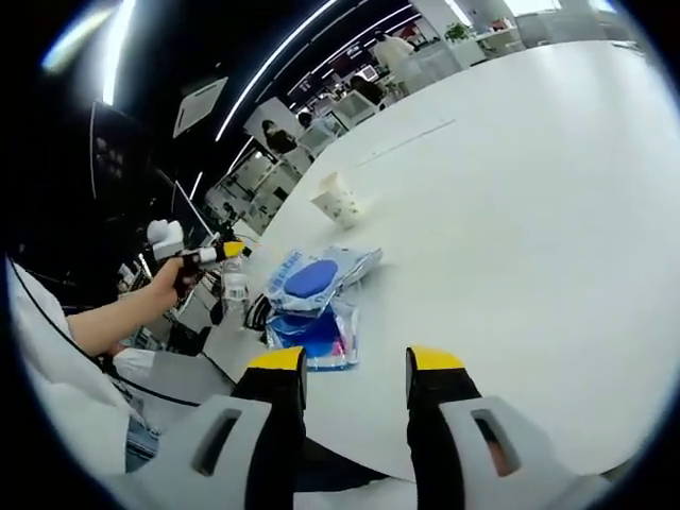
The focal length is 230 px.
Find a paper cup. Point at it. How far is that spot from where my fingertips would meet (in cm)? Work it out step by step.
Where the fingertips would meet: pixel (369, 340), depth ≈ 12.8 cm
Paper cup: pixel (334, 199), depth ≈ 34.2 cm
Ahead = object depth - fingertip depth = 34.2 - 12.8 = 21.4 cm
Right of the fingertips ≈ -3.7 cm
Down from the fingertips ≈ -13.2 cm
Distance = √(ahead² + right² + down²) = √(21.4² + (-3.7)² + (-13.2)²) = 25.4 cm
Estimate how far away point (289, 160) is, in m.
3.556
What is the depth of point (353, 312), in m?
0.232
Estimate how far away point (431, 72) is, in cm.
114.5
